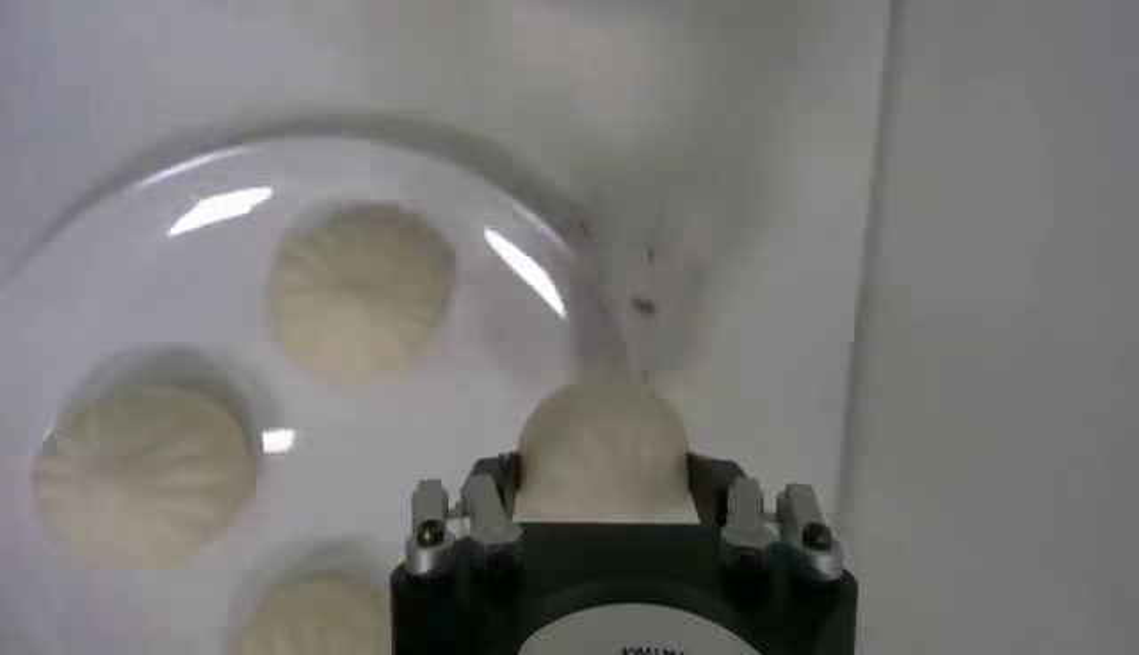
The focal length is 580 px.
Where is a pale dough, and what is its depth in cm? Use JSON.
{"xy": [145, 474], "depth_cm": 23.6}
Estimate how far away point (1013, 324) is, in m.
0.335
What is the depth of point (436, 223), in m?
0.301
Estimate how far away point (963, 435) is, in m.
0.354
